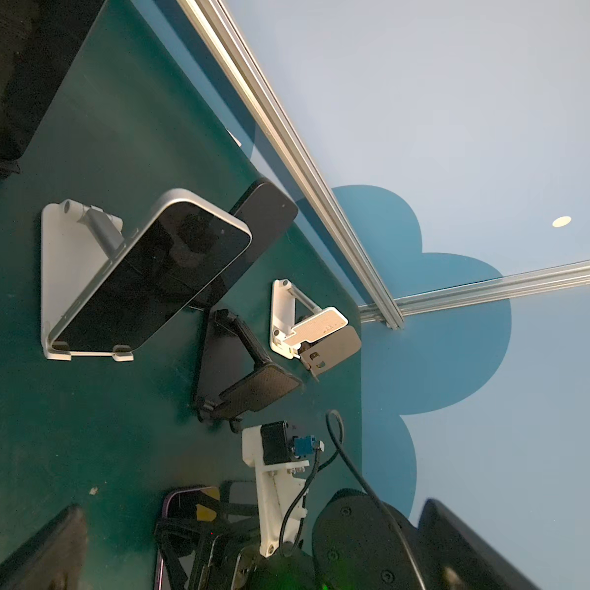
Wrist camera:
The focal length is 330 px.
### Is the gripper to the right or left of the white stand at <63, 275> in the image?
right

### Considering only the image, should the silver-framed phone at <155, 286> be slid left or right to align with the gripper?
right

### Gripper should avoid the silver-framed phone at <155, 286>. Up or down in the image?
down

